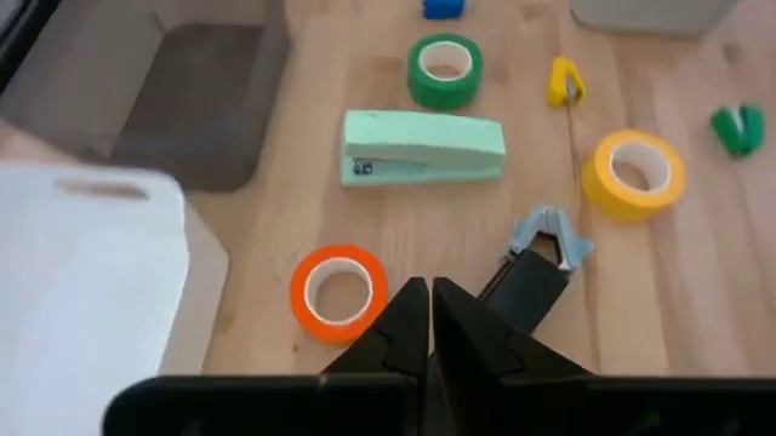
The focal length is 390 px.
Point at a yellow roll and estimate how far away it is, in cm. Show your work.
Position in the image: (632, 147)
Opposite edges: (605, 213), (662, 141)
Size in the image = √((662 − 605)² + (213 − 141)²) = 92 px
Actual size ≈ 6.5 cm
Depth = focal length × actual size / size in the image = 390 × 6.5 / 92 = 27.6 cm
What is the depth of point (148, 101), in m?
0.337
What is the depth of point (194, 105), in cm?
33.5
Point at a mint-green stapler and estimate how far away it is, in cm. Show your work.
Position in the image: (405, 147)
Opposite edges: (342, 148), (505, 148)
Size in the image = 505 − 342 = 163 px
Actual size ≈ 11.1 cm
Depth = focal length × actual size / size in the image = 390 × 11.1 / 163 = 26.6 cm
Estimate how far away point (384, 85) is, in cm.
33.9
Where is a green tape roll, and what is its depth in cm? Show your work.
Position in the image: (445, 56)
Opposite edges: (408, 71), (481, 71)
Size in the image = 481 − 408 = 73 px
Actual size ≈ 5.9 cm
Depth = focal length × actual size / size in the image = 390 × 5.9 / 73 = 31.5 cm
